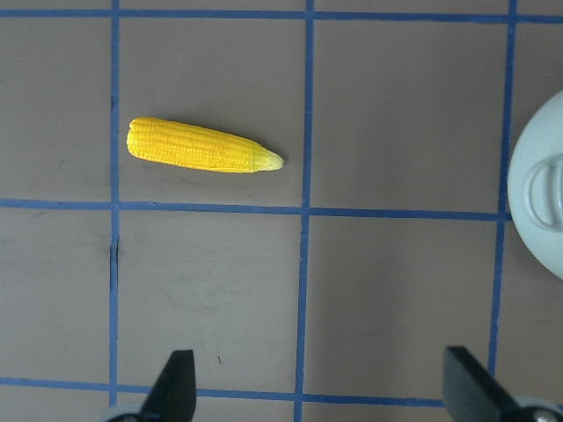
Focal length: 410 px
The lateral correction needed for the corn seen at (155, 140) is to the left.
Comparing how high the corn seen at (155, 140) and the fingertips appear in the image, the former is higher.
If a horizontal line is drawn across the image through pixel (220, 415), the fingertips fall above it.
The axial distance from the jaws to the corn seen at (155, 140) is 0.31 metres.
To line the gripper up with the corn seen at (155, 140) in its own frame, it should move 0.16 metres left and 0.11 metres up.
